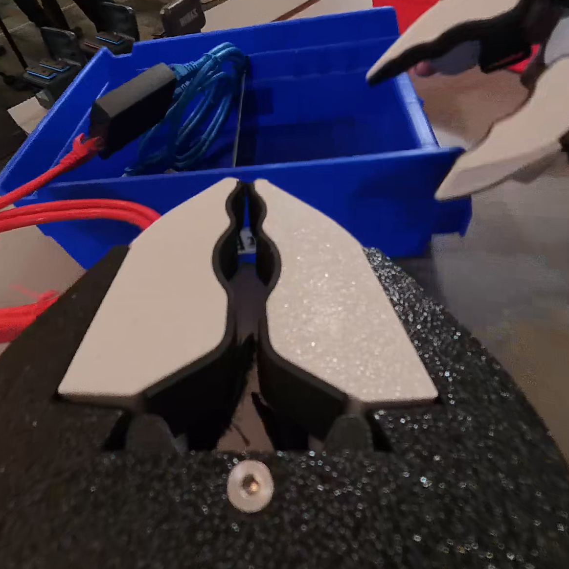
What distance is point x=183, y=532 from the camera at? 5 cm
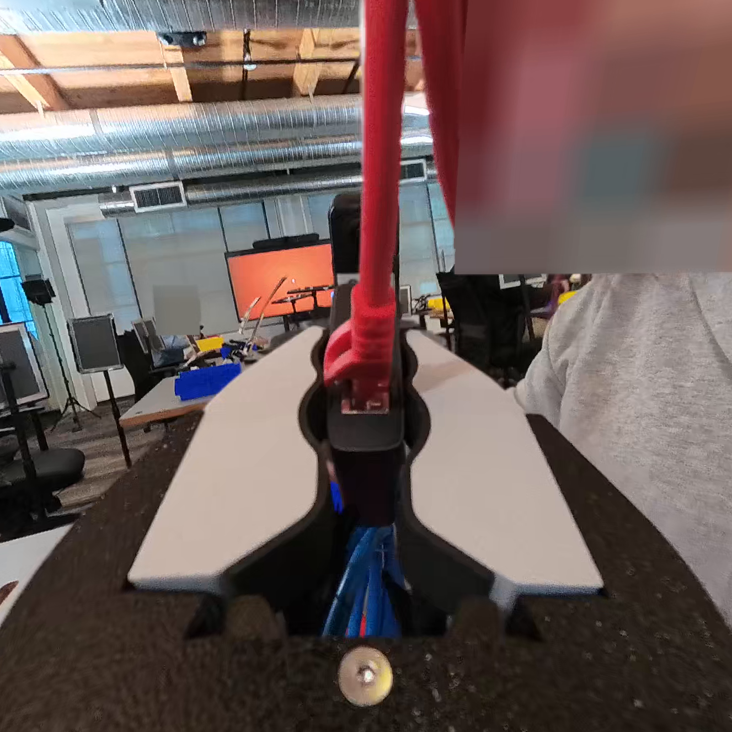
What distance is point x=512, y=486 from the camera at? 8 cm
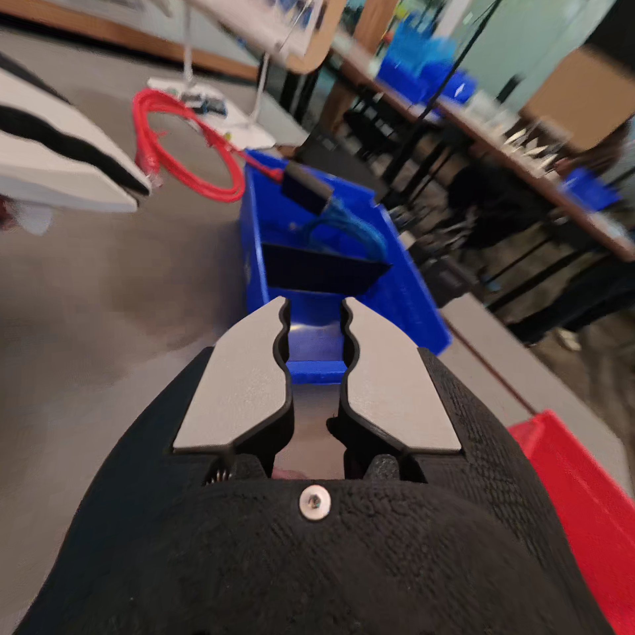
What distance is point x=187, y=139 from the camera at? 48 cm
